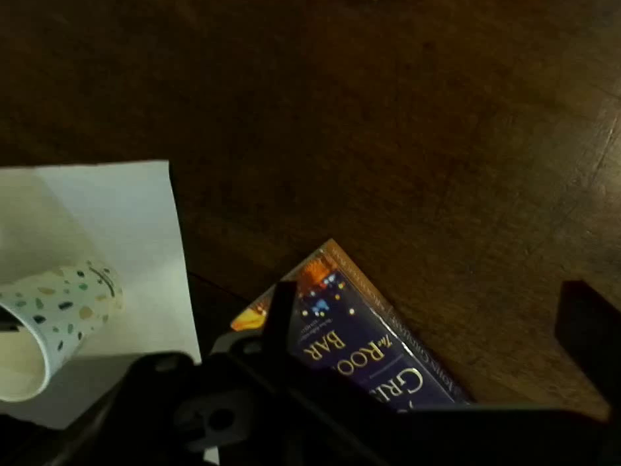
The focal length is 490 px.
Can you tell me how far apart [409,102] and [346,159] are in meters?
0.062

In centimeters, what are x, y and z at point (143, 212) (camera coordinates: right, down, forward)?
(-14.4, -1.8, 43.1)

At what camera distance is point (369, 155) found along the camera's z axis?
1.215ft

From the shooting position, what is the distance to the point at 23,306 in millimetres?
357

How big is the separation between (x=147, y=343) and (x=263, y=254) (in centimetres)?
15.4

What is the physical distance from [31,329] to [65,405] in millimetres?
205

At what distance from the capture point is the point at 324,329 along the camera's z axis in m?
0.383

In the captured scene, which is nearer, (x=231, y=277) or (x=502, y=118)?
(x=502, y=118)

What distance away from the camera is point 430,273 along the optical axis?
1.250 ft

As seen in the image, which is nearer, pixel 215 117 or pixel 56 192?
pixel 215 117

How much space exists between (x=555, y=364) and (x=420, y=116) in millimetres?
222

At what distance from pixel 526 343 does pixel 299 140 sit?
0.240m

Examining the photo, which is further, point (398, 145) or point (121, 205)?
point (121, 205)

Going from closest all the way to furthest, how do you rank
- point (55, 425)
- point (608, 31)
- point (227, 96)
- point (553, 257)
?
1. point (608, 31)
2. point (553, 257)
3. point (227, 96)
4. point (55, 425)

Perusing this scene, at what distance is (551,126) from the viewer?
33.3 centimetres

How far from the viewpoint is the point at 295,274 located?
0.381 meters

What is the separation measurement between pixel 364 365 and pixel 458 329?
0.269ft

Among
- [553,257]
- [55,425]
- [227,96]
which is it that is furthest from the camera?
[55,425]

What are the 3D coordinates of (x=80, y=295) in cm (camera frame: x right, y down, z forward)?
(-18.6, 5.1, 40.7)

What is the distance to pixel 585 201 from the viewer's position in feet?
1.113

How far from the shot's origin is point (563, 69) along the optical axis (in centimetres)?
32.3

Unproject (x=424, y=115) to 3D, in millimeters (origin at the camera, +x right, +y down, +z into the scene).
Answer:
(84, -86, 353)

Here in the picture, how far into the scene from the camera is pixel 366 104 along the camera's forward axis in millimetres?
362
